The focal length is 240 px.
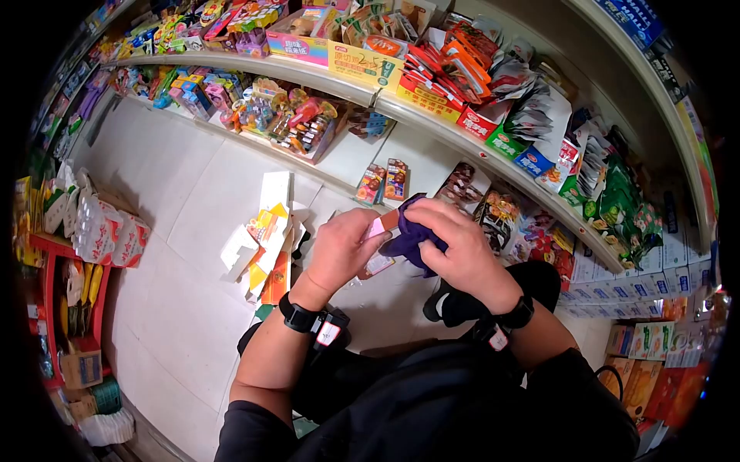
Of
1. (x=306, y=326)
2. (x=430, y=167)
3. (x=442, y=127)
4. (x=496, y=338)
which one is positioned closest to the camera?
(x=496, y=338)

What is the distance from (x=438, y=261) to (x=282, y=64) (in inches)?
21.37

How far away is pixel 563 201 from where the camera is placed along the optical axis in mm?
417

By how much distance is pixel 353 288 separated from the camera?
0.891 metres

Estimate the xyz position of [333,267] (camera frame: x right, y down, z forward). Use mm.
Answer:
(-55, 43, 307)

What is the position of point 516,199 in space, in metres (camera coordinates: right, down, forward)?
(0.545, -0.139, 0.797)

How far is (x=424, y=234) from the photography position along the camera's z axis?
281mm

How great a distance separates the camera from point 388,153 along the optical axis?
2.713ft

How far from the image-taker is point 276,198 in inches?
34.44

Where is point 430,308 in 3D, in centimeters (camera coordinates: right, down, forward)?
(21.0, 27.8, 85.6)

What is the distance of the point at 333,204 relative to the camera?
0.959 m

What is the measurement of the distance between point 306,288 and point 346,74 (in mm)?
428

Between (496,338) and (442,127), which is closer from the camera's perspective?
(496,338)

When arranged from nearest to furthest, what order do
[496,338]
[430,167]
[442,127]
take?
[496,338] < [442,127] < [430,167]

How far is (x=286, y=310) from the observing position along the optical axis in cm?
31.0

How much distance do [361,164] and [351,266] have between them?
0.688 meters

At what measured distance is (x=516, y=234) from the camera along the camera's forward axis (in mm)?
772

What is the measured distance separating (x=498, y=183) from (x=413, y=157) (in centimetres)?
34.0

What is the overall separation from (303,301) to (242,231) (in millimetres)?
670

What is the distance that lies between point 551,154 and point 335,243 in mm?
455

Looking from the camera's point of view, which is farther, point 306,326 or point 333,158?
point 333,158

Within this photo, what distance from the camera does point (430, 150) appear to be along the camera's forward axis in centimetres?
84.8

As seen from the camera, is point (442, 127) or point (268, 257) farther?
point (268, 257)
